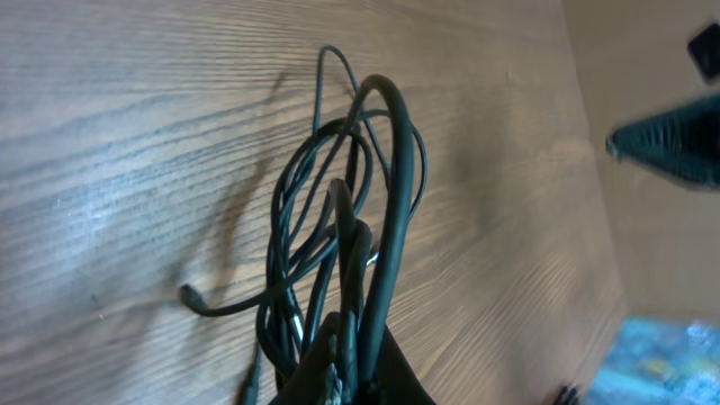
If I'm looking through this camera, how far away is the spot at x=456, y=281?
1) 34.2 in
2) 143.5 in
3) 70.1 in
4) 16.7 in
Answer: 4
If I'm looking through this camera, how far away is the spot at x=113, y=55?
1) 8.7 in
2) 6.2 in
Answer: 1
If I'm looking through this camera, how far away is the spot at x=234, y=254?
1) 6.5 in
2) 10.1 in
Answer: 2
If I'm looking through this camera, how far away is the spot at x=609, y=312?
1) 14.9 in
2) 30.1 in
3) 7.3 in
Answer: 2
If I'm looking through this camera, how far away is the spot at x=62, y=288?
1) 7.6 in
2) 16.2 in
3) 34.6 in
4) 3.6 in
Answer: 1
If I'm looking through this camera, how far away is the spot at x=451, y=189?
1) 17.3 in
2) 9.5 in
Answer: 1
